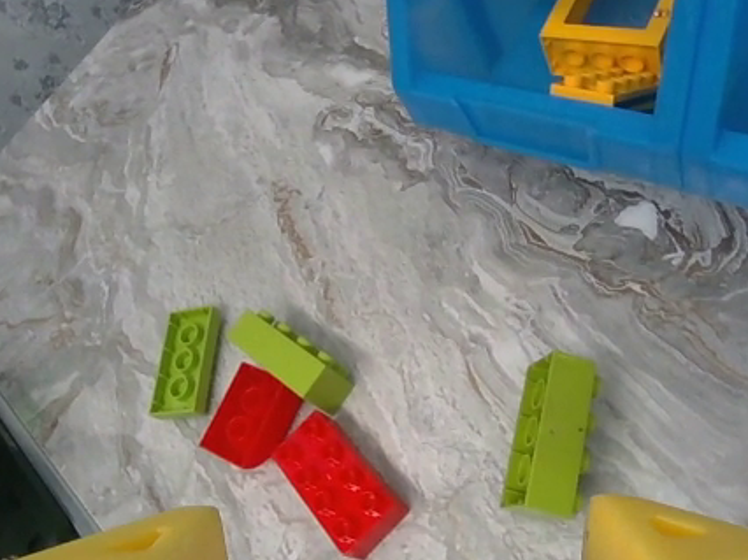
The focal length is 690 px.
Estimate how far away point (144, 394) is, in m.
0.406
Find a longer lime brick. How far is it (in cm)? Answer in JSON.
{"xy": [546, 466], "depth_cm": 26.3}
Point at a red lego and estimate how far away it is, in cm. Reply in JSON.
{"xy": [345, 492], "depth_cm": 30.7}
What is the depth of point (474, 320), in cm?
34.2
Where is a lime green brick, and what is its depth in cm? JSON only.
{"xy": [274, 346], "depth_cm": 34.4}
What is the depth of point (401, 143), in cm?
41.7
